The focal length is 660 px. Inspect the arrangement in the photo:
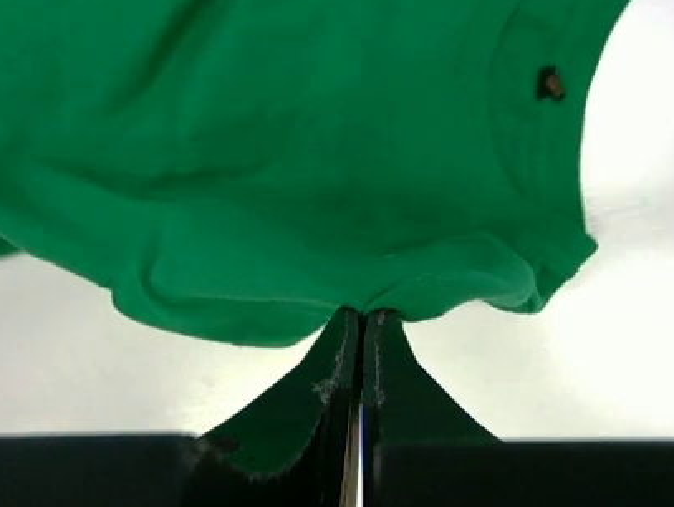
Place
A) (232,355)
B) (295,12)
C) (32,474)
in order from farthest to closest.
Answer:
(232,355), (295,12), (32,474)

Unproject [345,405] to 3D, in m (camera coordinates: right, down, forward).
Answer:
(0.001, 0.022, 0.096)

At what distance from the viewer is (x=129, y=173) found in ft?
1.18

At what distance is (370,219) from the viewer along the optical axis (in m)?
0.35

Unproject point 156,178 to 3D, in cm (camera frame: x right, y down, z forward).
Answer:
(-9.6, -4.1, 35.8)

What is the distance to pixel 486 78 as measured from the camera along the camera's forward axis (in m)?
0.34

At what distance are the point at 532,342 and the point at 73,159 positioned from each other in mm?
268

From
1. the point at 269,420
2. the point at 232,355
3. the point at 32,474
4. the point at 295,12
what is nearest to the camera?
the point at 32,474

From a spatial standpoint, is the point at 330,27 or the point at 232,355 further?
the point at 232,355

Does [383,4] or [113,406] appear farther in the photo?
[113,406]

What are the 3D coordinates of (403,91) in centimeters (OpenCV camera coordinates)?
(3.5, -8.5, 34.0)

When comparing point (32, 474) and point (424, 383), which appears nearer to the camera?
point (32, 474)

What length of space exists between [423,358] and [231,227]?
12.8cm

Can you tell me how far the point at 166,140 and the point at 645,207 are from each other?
25.7 cm

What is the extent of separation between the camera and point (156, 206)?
1.164 ft

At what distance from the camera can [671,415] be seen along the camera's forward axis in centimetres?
35.0

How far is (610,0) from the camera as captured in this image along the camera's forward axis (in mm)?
322

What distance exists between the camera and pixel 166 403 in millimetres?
394

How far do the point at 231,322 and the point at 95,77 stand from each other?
0.487 ft

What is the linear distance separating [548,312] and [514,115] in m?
0.11

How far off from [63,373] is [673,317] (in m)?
0.35

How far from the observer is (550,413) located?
0.36m

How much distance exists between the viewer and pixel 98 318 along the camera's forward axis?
0.39 meters
